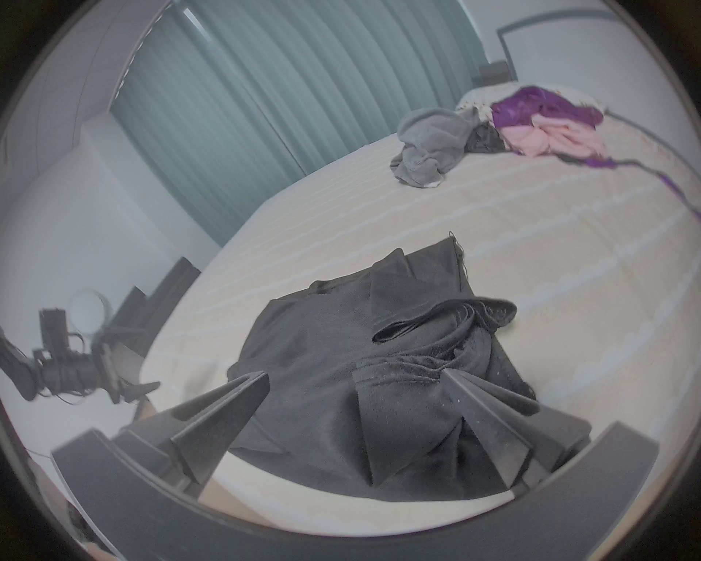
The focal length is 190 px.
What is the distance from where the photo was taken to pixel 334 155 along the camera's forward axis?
1.349 meters

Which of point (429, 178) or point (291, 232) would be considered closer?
point (429, 178)

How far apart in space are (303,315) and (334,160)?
155.2 centimetres

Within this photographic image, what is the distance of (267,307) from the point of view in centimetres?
26.5

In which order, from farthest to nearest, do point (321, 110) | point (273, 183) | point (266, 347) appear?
1. point (273, 183)
2. point (321, 110)
3. point (266, 347)

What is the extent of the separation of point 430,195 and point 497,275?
0.199 m

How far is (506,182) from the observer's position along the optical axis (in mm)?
224

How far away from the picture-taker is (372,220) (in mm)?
322

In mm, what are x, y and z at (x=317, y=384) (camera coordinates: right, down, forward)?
(-27, 86, 144)

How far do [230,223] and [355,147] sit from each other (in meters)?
1.626

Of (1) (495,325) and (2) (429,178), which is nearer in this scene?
(1) (495,325)

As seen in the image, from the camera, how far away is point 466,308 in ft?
0.429

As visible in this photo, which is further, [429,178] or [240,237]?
[240,237]

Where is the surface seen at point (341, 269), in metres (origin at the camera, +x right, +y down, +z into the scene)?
(-0.013, -0.017, 0.274)

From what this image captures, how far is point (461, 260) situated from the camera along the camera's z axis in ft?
0.597

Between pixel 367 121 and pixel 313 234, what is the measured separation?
4.264 feet

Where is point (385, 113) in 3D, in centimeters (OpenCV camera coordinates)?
(25.5, -120.0, 107.5)

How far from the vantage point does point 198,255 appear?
193.8 centimetres

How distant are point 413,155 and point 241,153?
1752 millimetres

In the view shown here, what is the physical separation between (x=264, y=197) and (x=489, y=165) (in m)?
1.895

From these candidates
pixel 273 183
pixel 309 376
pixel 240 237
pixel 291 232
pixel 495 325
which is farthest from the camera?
pixel 273 183

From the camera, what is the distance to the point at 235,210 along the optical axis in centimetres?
180.6

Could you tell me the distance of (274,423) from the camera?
138 mm
